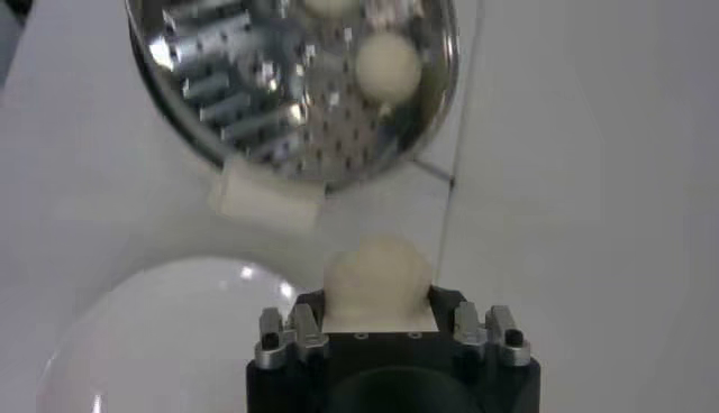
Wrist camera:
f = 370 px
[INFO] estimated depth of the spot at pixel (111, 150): 42.5 cm
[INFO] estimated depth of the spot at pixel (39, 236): 39.1 cm
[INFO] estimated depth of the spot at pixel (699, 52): 90.8 cm
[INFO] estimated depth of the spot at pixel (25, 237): 38.6 cm
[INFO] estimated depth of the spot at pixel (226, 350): 46.2 cm
